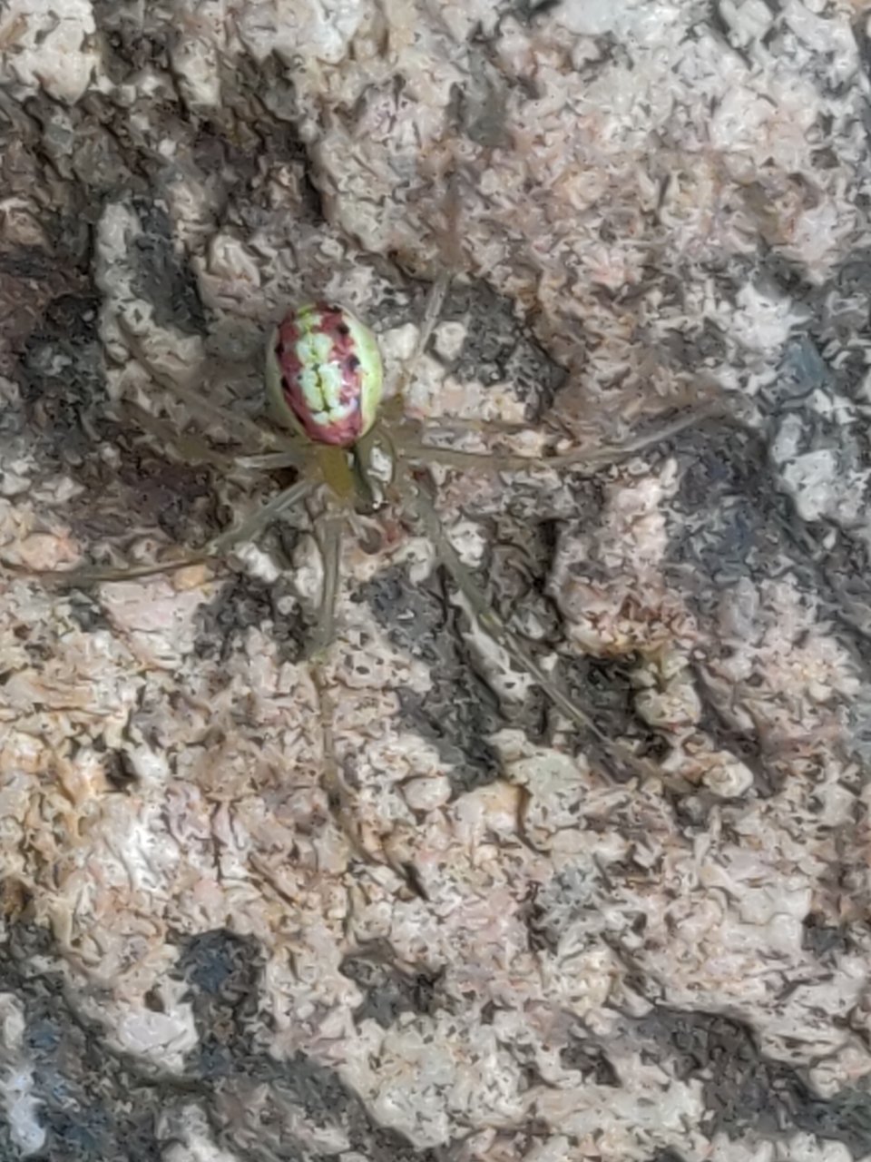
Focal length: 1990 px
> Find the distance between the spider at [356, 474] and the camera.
0.056 m
